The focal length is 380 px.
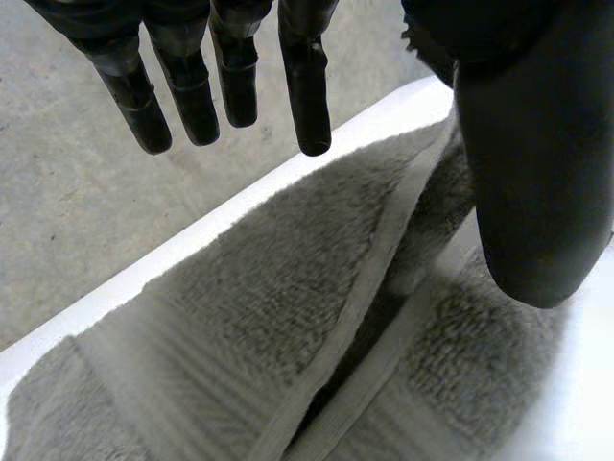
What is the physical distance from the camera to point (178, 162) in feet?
2.20

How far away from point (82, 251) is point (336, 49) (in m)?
0.67

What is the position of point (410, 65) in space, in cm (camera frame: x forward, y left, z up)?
(101.2, -27.6, 45.4)

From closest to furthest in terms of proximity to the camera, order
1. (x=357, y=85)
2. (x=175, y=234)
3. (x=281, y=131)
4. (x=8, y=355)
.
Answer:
1. (x=8, y=355)
2. (x=175, y=234)
3. (x=281, y=131)
4. (x=357, y=85)

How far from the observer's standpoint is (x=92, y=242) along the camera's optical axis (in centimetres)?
59.7

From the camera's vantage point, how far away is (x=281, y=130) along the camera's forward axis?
2.591 feet

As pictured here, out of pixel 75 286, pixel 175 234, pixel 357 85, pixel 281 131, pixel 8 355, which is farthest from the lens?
pixel 357 85

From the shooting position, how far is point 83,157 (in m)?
0.58

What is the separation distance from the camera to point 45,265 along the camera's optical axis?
56.2 cm

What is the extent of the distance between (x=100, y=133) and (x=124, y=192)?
98 millimetres

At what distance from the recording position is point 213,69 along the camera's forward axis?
2.279 feet

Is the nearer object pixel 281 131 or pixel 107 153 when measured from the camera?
pixel 107 153

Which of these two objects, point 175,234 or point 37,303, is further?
point 175,234

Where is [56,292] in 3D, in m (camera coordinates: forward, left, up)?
(0.571, 0.385, -0.090)

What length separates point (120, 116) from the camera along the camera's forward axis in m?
0.61

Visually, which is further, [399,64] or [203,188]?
[399,64]

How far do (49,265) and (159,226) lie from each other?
172mm

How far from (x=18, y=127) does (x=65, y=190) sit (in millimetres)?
104

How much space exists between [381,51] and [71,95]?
2.327ft

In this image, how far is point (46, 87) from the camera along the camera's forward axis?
0.55 meters

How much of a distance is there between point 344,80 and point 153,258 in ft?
1.95

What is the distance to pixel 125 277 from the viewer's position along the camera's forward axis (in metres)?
0.57

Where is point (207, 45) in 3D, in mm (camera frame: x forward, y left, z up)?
(683, 183, 343)
